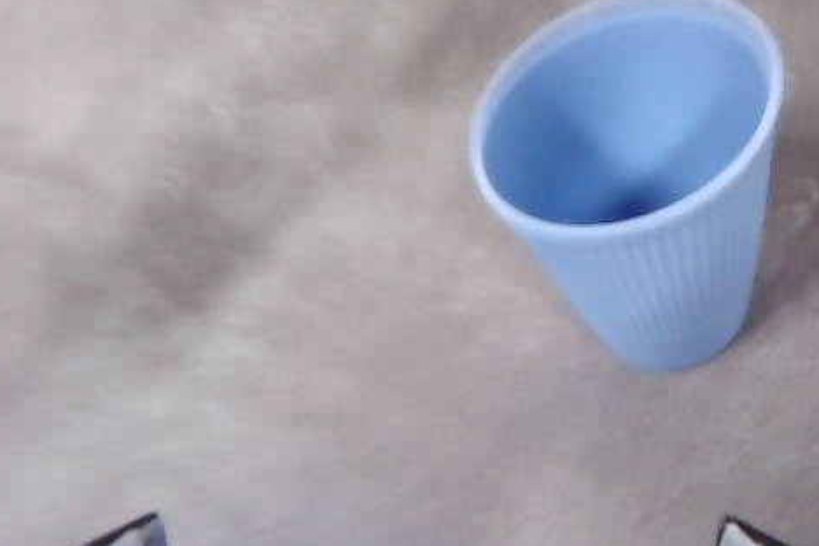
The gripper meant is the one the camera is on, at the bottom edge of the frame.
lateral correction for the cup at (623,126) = right
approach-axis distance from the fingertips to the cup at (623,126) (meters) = 0.155
